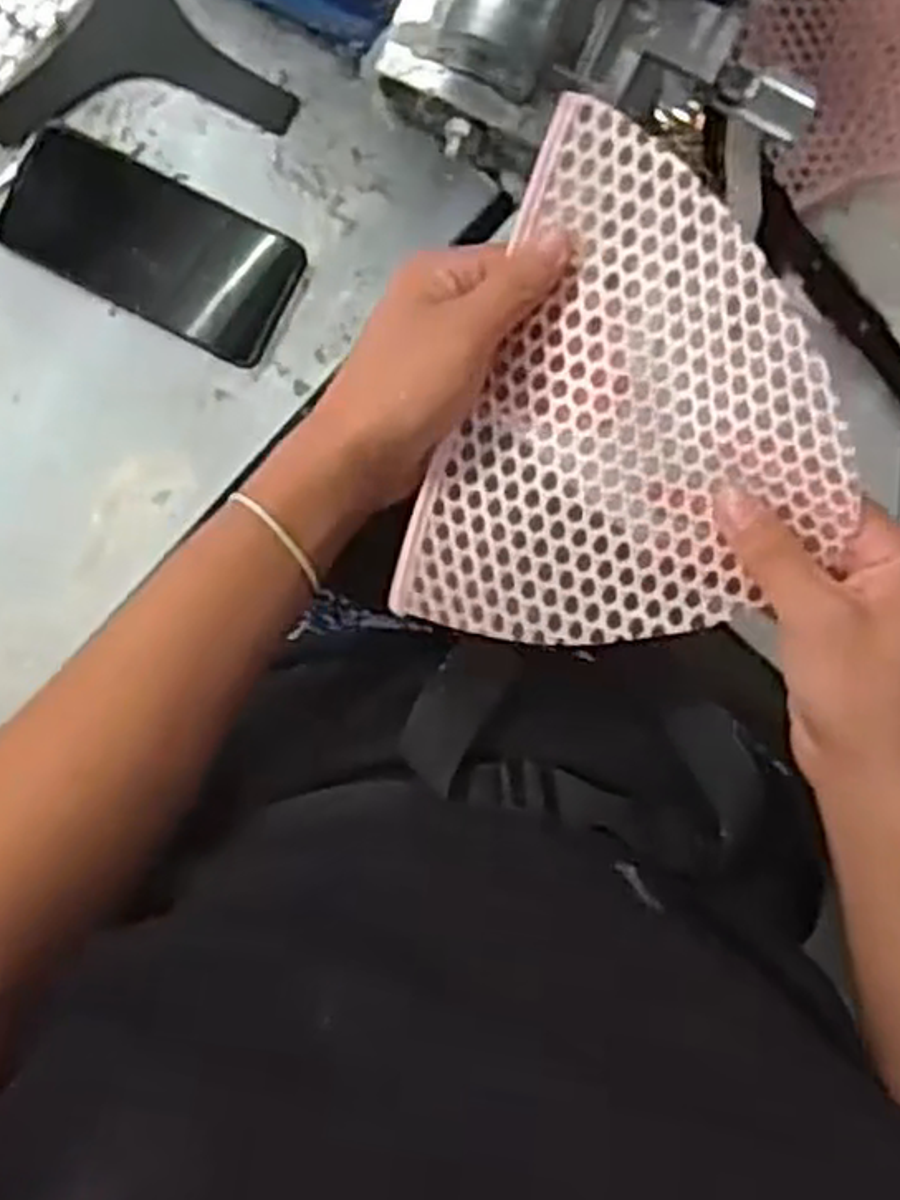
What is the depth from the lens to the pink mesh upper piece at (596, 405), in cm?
44.5
